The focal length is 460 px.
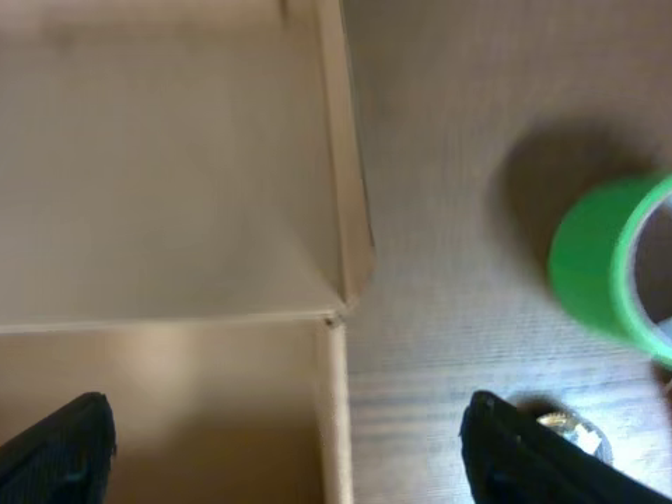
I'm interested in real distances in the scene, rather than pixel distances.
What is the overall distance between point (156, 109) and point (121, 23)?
0.049 metres

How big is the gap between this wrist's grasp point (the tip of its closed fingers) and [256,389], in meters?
0.159

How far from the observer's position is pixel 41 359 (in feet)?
0.764

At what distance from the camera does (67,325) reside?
0.457ft

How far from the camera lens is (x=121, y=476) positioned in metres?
0.239

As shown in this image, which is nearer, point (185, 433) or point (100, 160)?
point (100, 160)

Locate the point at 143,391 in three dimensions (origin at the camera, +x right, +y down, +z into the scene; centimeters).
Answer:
(-10.5, 7.6, 23.9)

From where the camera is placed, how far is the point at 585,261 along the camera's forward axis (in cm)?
22.6

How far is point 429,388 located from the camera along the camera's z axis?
25.3 centimetres

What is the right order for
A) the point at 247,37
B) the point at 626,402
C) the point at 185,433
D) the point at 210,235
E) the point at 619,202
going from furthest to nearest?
1. the point at 626,402
2. the point at 185,433
3. the point at 619,202
4. the point at 247,37
5. the point at 210,235

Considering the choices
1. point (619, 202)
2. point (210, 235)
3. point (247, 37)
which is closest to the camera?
point (210, 235)

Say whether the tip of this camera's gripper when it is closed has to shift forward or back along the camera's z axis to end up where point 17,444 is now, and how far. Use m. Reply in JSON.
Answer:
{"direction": "back", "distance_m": 0.029}

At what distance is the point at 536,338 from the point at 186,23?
0.767 feet

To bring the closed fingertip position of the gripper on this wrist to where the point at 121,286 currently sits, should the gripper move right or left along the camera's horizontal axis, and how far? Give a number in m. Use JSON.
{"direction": "left", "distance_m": 0.061}

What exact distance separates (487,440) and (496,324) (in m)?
0.178

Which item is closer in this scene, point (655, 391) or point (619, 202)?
point (619, 202)

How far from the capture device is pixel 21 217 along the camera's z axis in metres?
0.148

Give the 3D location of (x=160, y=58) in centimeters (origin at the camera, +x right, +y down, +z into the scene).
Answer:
(-7.0, -7.7, 17.5)

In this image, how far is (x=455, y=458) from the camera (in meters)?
0.256

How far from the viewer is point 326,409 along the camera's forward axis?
247mm

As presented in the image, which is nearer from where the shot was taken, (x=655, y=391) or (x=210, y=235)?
(x=210, y=235)

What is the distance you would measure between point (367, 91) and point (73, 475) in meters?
0.219

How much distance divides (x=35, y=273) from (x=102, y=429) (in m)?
0.083

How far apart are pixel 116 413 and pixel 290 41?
0.684ft

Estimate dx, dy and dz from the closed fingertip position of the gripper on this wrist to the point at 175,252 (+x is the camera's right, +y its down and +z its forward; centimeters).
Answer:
(-4.4, -3.4, 5.3)

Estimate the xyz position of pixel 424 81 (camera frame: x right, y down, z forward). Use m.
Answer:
(0.047, -0.091, 0.247)

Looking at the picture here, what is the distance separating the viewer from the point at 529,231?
0.255 metres
